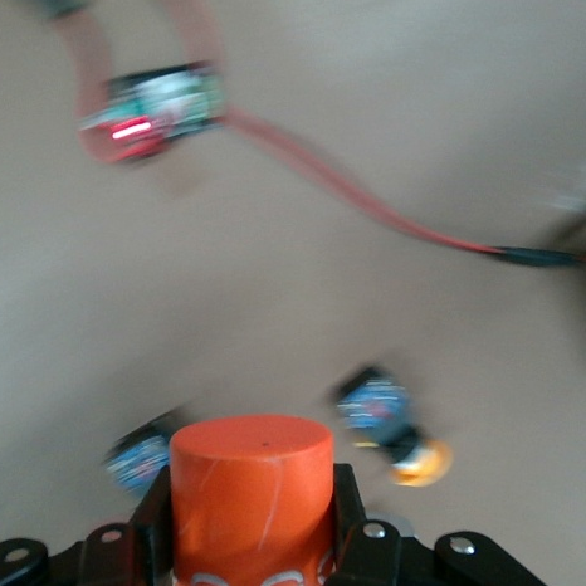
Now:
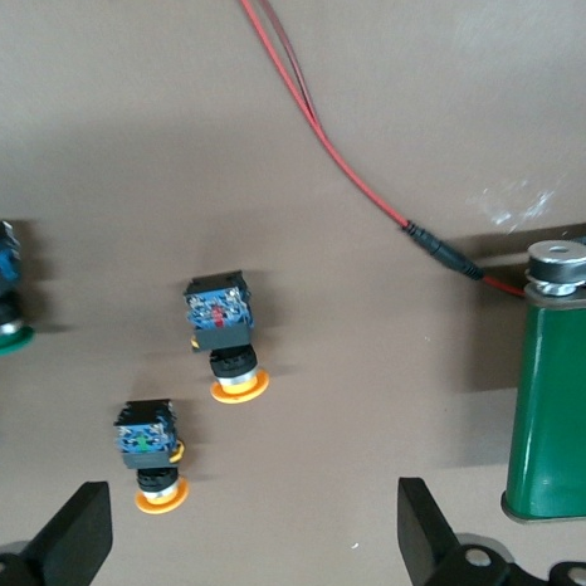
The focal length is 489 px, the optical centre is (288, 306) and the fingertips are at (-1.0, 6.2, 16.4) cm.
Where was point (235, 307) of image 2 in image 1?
[388, 394]
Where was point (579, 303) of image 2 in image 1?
out of view
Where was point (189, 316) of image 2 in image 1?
[349, 421]
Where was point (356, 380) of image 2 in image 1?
[520, 405]
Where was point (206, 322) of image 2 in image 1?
[370, 418]
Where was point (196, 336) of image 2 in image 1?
[367, 436]
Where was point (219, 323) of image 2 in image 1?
[382, 414]
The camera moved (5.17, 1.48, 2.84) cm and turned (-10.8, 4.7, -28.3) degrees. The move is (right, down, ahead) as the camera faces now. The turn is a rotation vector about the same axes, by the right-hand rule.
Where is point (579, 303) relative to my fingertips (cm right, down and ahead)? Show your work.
Match in image 1: out of view, so can't triangulate
Estimated depth ≈ 24.0 cm
Right of the camera = (x − centre x) × depth ÷ focal length = (579 − 288) × 24.0 ÷ 489 = 14.3 cm
Down from the camera = (y − centre y) × depth ÷ focal length = (303 − 306) × 24.0 ÷ 489 = -0.1 cm
From the fingertips = (right, down, depth) − fingertips = (14.3, -0.1, 24.0) − (-1.0, 6.2, 16.4) = (15.3, -6.3, 7.6) cm
Is that point where the fingertips would close? no
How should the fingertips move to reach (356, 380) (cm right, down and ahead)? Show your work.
Match in image 1: (520, 405)
Lens distortion: small
Without the rotation = (520, 405) rotated by (10.8, -4.7, 28.3) degrees = (419, 395)
Disparity in x = 419 − 356 = 63 px
Pixels from centre = 419 − 288 = 131 px
Depth = (focal length × move right − pixels from centre × move ahead) ÷ disparity = (489 × 5.17 − 131 × 2.84) ÷ 63 = (2528.13 − 372.04) ÷ 63 = 2156.09 ÷ 63 = 34.2 cm
Right of the camera = (x − centre x) × depth ÷ focal length = (356 − 288) × 34.2 ÷ 489 = 4.8 cm
Down from the camera = (y − centre y) × depth ÷ focal length = (380 − 306) × 34.2 ÷ 489 = 5.2 cm
From the fingertips = (right, down, depth) − fingertips = (4.8, 5.2, 34.2) − (-1.0, 6.2, 16.4) = (5.8, -1.0, 17.8) cm
Is that point where the fingertips would close? no
